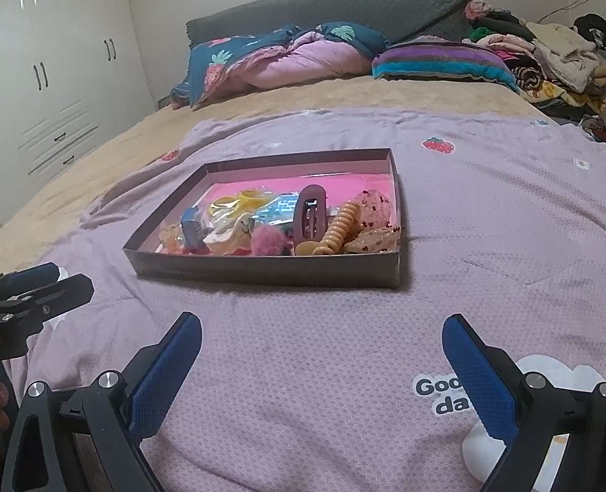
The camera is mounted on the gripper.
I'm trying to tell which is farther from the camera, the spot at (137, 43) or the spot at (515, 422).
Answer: the spot at (137, 43)
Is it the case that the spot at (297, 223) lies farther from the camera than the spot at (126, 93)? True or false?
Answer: false
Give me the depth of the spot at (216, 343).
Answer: approx. 23.4 cm
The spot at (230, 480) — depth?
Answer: approx. 14.6 cm
